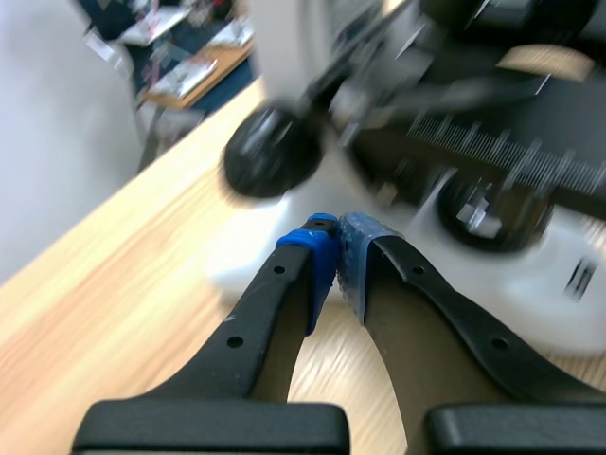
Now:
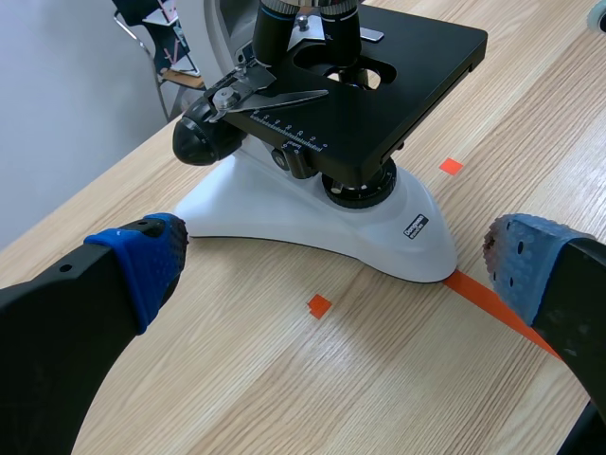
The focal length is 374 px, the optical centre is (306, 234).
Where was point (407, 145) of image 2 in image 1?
hidden
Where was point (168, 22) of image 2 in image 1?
[145, 42]
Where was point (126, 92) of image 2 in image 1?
[98, 118]
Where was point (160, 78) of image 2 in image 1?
[136, 102]
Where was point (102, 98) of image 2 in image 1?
[71, 124]
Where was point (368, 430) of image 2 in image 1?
out of view
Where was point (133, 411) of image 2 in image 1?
out of view
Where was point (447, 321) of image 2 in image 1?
out of view
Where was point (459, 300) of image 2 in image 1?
out of view
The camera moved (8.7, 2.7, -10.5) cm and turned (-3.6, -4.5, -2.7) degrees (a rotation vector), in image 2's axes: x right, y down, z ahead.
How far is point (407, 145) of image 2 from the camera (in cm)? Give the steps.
Same point in image 1: hidden, so can't triangulate
Depth ≈ 44.0 cm
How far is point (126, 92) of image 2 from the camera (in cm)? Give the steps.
Same point in image 1: (98, 118)
Lens distortion: small
With the camera's turn undone = (98, 118) rotated by (3.6, 4.5, 2.7) degrees = (137, 88)
Parallax in x = 137 − 126 = 11 px
Pixels from centre = 137 − 306 = -169 px
Depth = (focal length × move right − pixels from centre × move ahead) / parallax = (374 × 8.7 − (-169) × (-10.5)) / 11 = (3253.8 − 1774.5) / 11 = 1479.3 / 11 = 134.5 cm
